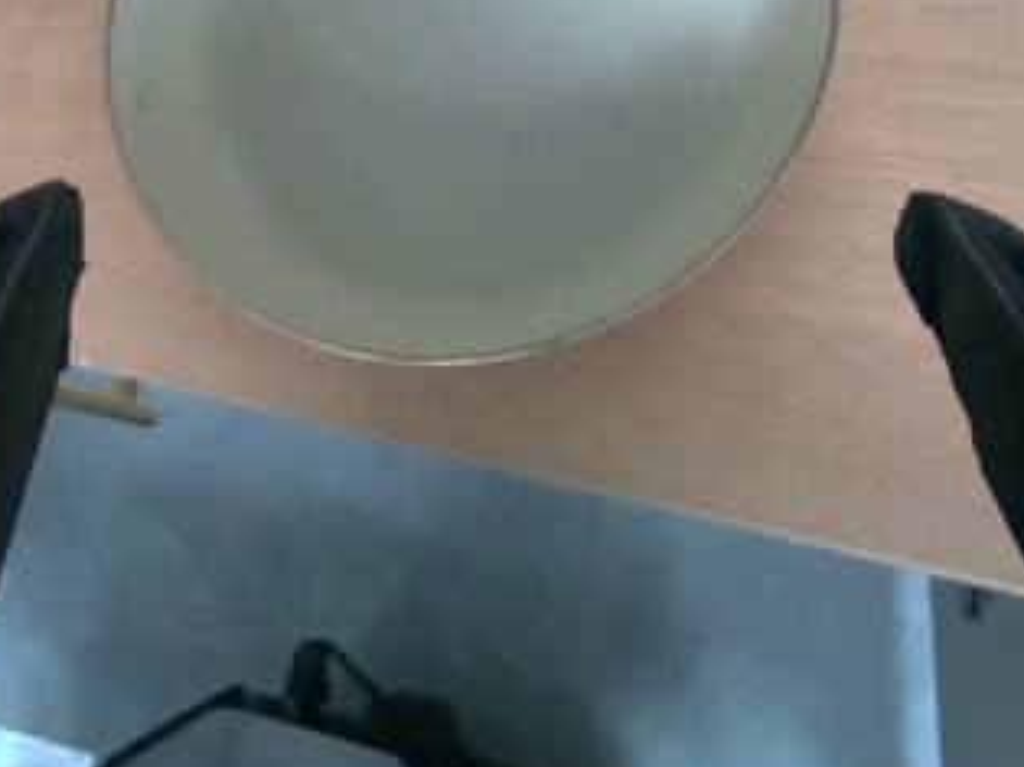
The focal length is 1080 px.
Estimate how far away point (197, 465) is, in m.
1.026
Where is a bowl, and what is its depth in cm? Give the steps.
Position in the image: (474, 21)
Edge pixels: (109, 27), (833, 27)
Span in the image = 833 - 109 = 724 px
Real span ≈ 13.7 cm
Distance = focal length × real span / span in the image = 1080 × 13.7 / 724 = 20.4 cm
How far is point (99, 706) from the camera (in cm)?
99.5
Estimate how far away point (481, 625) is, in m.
0.933
